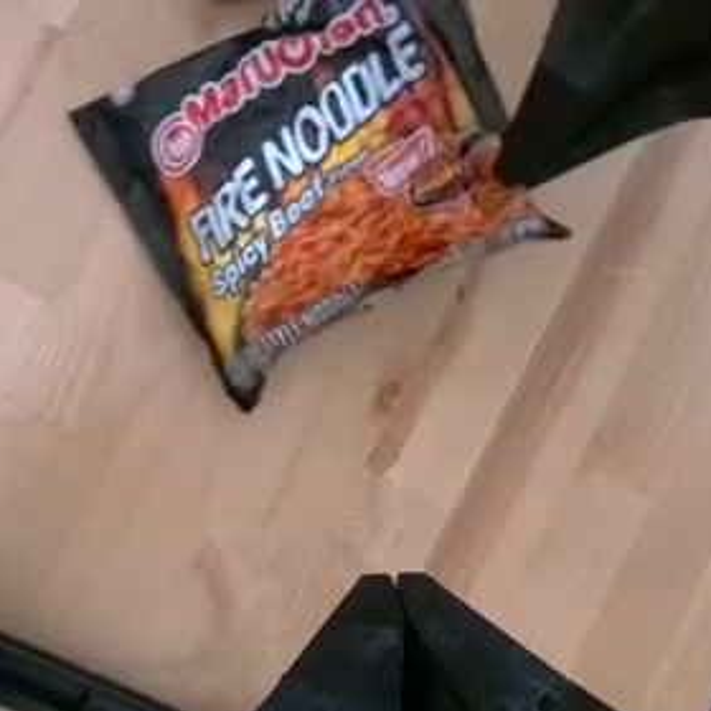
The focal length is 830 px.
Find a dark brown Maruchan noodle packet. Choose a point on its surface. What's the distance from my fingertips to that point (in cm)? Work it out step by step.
Where the fingertips would meet: at (405, 607), depth ≈ 11.0 cm
Dark brown Maruchan noodle packet: at (298, 153), depth ≈ 30.9 cm
Ahead = object depth − fingertip depth = 30.9 − 11.0 = 19.9 cm
Right of the fingertips ≈ -2.2 cm
Down from the fingertips ≈ -13.6 cm
Straight-line distance = √(ahead² + right² + down²) = √(19.9² + (-2.2)² + (-13.6)²) = 24.2 cm
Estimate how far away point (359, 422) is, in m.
0.351
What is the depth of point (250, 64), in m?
0.308
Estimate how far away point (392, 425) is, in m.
0.356
